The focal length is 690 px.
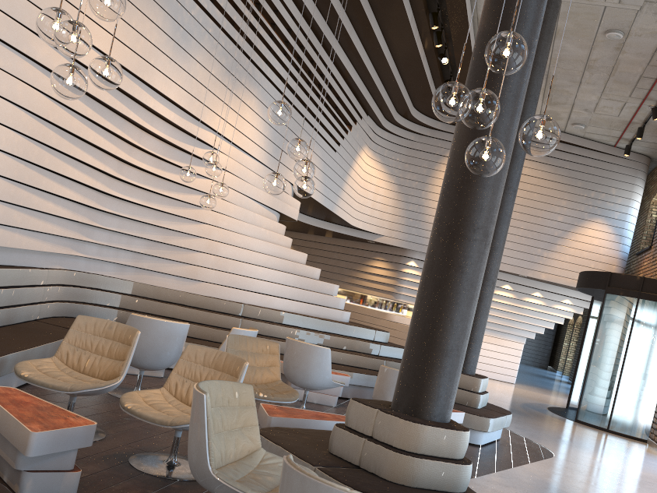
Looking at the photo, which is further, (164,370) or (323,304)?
(323,304)

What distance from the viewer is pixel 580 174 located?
16.4 meters

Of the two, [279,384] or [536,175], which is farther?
[536,175]

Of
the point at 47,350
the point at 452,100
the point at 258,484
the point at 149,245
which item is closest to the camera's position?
the point at 452,100

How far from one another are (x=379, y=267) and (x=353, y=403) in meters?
13.5

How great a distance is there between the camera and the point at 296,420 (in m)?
4.94

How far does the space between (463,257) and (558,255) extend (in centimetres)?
1305

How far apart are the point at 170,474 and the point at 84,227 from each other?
401 centimetres

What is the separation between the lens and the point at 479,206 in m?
4.09

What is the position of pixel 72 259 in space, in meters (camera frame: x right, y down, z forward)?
(-2.84, 0.15, 7.70)

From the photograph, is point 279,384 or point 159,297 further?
point 159,297

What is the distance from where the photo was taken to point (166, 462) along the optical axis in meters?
4.33

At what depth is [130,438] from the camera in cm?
479

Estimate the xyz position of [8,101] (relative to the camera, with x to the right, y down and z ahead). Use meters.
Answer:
(-2.38, -1.07, 5.27)

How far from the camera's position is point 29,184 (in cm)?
577

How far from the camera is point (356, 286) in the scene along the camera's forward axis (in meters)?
17.9

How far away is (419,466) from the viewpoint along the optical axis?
3.75 meters

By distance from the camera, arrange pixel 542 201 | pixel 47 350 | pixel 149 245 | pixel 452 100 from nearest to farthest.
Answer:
pixel 452 100 < pixel 47 350 < pixel 149 245 < pixel 542 201

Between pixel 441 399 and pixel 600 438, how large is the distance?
25.6 feet

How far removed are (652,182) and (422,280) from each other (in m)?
15.0

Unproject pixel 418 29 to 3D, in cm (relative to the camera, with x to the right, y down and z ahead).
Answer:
(152, -364, 1190)

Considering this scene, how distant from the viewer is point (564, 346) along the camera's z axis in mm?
29594

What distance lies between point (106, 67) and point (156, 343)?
306cm
